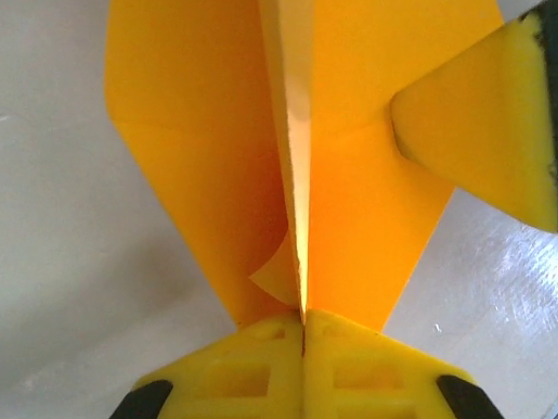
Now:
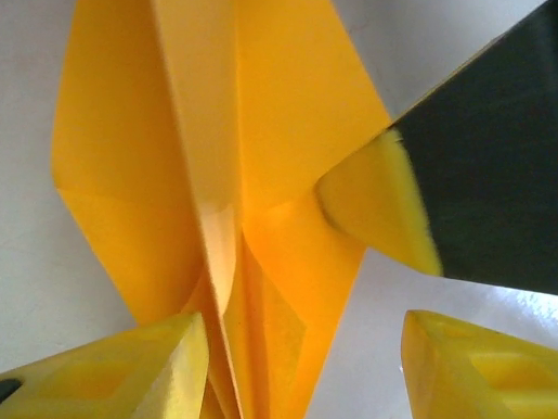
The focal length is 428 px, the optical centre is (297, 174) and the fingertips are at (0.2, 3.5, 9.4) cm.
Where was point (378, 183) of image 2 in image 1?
[490, 98]
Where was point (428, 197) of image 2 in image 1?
out of view
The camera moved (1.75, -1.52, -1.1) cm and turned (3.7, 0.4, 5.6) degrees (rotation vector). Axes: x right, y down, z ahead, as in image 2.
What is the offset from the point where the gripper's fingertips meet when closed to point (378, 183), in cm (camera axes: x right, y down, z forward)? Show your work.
Match in image 1: (490, 98)
Lens distortion: small
With the camera's turn undone = (490, 98) rotated by (-3.7, -0.4, -5.6) degrees = (478, 108)
Shift in x = 478 - 378 = 100 px
Pixels from centre = 478 - 297 = 181 px
Depth = (focal length * move right - pixels from centre * move ahead) / shift = (428 * 1.75 - 181 * (-1.1)) / 100 = (749 - (-199.1)) / 100 = 948.1 / 100 = 9.5 cm
Right of the camera = (x - centre x) * depth / focal length = (378 - 297) * 9.5 / 428 = 1.8 cm
Down from the camera = (y - centre y) * depth / focal length = (183 - 174) * 9.5 / 428 = 0.2 cm
From the fingertips = (right, down, depth) - fingertips = (1.8, 0.2, 9.5) - (0.2, 3.5, 9.4) = (1.6, -3.3, 0.1) cm
If I closed now, would that point be between the fingertips? no
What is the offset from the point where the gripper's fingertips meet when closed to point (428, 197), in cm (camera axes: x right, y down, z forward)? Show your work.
Match in image 1: out of view, so can't triangulate
Depth by eye ≈ 8.8 cm
Right of the camera = (x - centre x) * depth / focal length = (428 - 297) * 8.8 / 428 = 2.7 cm
Down from the camera = (y - centre y) * depth / focal length = (197 - 174) * 8.8 / 428 = 0.5 cm
From the fingertips = (right, down, depth) - fingertips = (2.7, 0.5, 8.8) - (0.2, 3.5, 9.4) = (2.5, -3.0, -0.6) cm
If I closed now, would that point be between the fingertips? no
